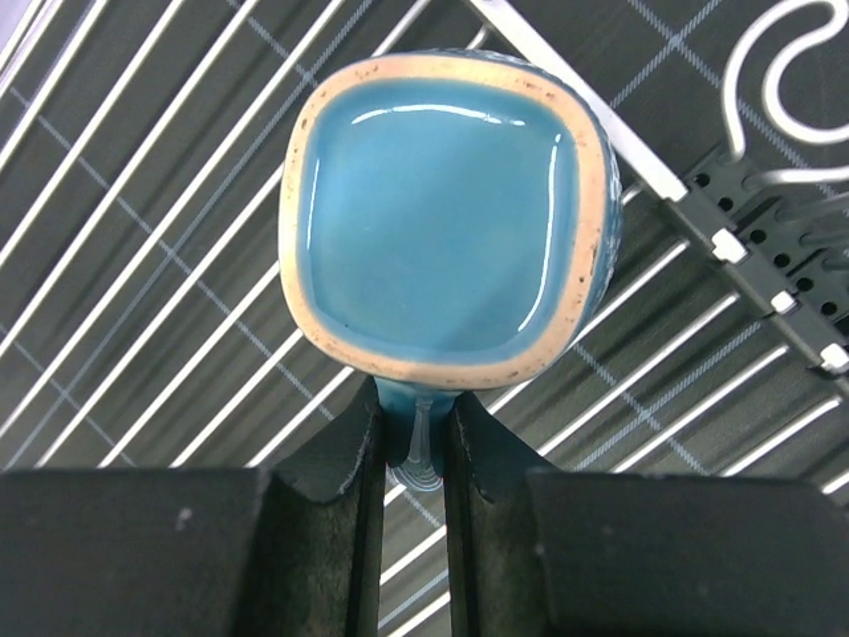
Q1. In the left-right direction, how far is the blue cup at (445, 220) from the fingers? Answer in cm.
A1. right by 0.7 centimeters

